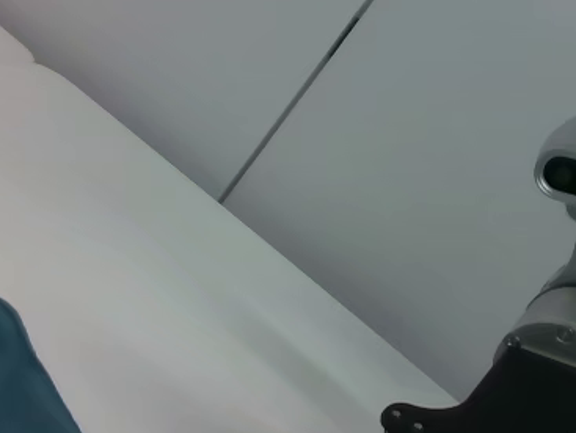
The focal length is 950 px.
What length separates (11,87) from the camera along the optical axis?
29.79 inches

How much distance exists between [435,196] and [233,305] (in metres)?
0.248

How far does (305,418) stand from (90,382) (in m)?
0.166

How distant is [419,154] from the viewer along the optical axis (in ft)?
2.727

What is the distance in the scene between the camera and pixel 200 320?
60.6 centimetres

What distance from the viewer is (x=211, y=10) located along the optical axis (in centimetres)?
86.3

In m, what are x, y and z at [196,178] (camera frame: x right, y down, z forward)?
(-0.084, -0.036, 0.880)

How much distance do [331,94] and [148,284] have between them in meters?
0.311

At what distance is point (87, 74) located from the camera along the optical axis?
89.8 centimetres

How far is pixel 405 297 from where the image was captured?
0.847 meters

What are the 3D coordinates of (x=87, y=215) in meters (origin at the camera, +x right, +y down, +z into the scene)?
(-0.132, -0.001, 0.633)

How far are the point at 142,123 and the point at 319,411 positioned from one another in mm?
385

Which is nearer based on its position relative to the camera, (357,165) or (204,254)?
(204,254)

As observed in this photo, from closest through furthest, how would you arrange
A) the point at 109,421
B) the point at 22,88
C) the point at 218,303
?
the point at 109,421 < the point at 218,303 < the point at 22,88

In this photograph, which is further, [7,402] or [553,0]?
[553,0]

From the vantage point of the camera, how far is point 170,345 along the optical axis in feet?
1.805

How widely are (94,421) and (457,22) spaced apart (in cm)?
50.9

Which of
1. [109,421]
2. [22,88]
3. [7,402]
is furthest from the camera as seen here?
[22,88]

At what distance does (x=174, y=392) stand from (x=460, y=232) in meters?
0.393

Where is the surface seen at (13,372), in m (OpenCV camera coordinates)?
(-0.110, 0.063, 0.391)

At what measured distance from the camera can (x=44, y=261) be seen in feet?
1.771

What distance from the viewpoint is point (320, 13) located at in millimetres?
838
